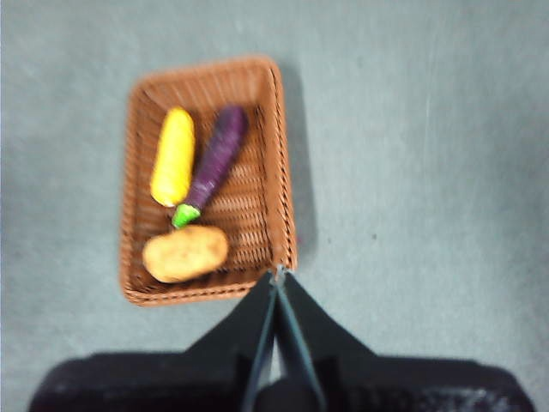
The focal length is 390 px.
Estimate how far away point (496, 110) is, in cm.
48.7
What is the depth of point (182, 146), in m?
0.483
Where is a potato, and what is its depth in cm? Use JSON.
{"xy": [193, 251], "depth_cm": 42.2}
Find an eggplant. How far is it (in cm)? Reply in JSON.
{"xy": [232, 124], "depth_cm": 47.9}
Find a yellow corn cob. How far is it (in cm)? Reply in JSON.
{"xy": [172, 173], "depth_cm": 46.5}
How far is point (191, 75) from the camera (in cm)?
49.1
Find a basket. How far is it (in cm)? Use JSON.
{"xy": [250, 206], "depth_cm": 48.7}
